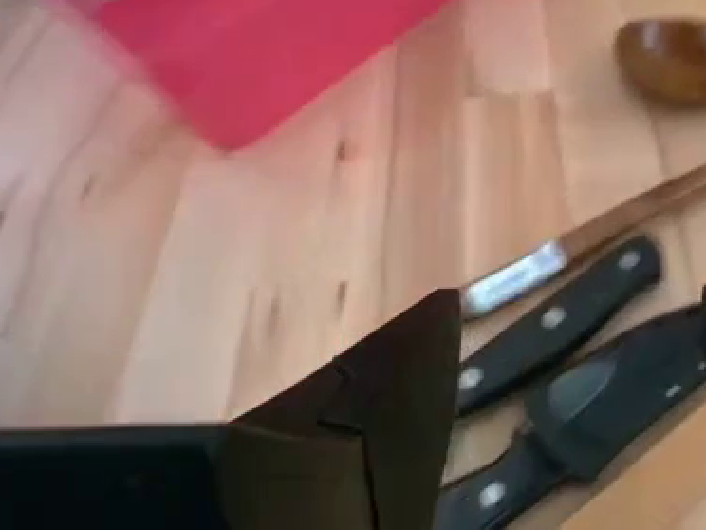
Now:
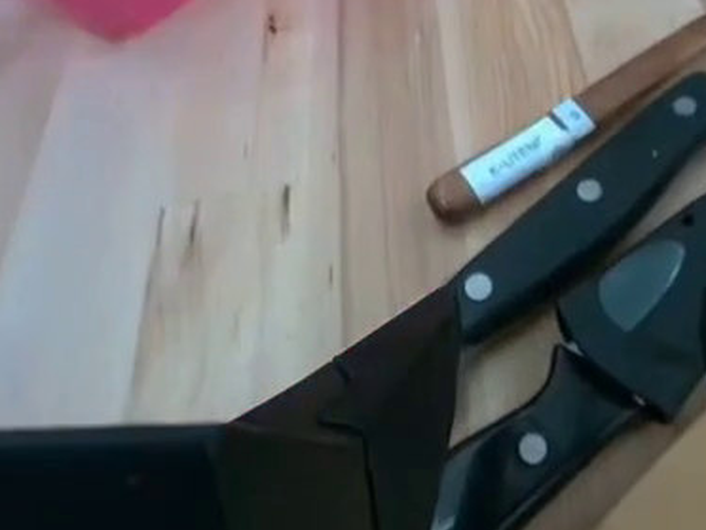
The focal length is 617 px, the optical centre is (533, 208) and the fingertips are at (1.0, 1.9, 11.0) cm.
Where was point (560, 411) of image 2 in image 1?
[513, 471]
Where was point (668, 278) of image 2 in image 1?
[599, 387]
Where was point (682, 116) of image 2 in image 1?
[623, 269]
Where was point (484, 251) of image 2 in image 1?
[478, 352]
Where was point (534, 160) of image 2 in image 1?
[520, 286]
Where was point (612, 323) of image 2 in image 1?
[556, 414]
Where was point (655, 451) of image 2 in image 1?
[573, 507]
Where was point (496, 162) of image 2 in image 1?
[492, 285]
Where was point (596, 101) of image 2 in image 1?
[574, 243]
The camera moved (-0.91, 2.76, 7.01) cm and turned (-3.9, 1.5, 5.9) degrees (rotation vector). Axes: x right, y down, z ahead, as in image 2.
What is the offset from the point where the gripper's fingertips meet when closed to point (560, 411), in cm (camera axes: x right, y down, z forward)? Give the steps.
Match in image 1: (513, 471)
Lens distortion: small
Without the rotation = (513, 471) rotated by (3.9, -1.5, -5.9) degrees = (522, 424)
Shift in x = 522 - 560 = -38 px
Pixels from centre = 522 - 533 = -11 px
Depth = (focal length × move right - pixels from centre × move ahead) / shift = (617 × (-0.91) - (-11) × 7.01) / (-38) = (-561.47 - (-77.11)) / (-38) = -484.36 / (-38) = 12.7 cm
Right of the camera = (x - centre x) × depth / focal length = (560 - 533) × 12.7 / 617 = 0.6 cm
Down from the camera = (y - centre y) × depth / focal length = (411 - 208) × 12.7 / 617 = 4.2 cm
Offset = (right, down, depth) - fingertips = (0.6, 4.2, 12.7) - (1.0, 1.9, 11.0) = (-0.4, 2.3, 1.7) cm
Is that point where the fingertips would close? no
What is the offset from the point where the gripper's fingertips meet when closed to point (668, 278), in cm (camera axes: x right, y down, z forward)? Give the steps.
Match in image 1: (599, 387)
Lens distortion: small
Without the rotation = (599, 387) rotated by (3.9, -1.5, -5.9) degrees = (597, 335)
Shift in x = 597 - 668 = -71 px
Pixels from centre = 597 - 533 = 64 px
Depth = (focal length × move right - pixels from centre × move ahead) / shift = (617 × (-0.91) - 64 × 7.01) / (-71) = (-561.47 - 448.64) / (-71) = -1010.11 / (-71) = 14.2 cm
Right of the camera = (x - centre x) × depth / focal length = (668 - 533) × 14.2 / 617 = 3.1 cm
Down from the camera = (y - centre y) × depth / focal length = (278 - 208) × 14.2 / 617 = 1.6 cm
Offset = (right, down, depth) - fingertips = (3.1, 1.6, 14.2) - (1.0, 1.9, 11.0) = (2.1, -0.3, 3.2) cm
Is that point where the fingertips would close? no
